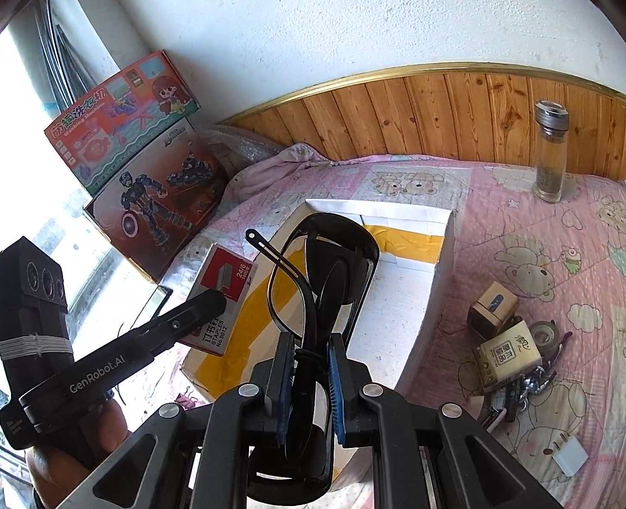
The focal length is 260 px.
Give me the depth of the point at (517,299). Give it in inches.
9.1 inches.

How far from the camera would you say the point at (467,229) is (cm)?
38.1 centimeters.

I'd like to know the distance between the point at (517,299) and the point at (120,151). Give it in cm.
93.2 centimeters.

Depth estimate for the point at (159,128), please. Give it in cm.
64.5 centimeters.

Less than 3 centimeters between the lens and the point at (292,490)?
No.

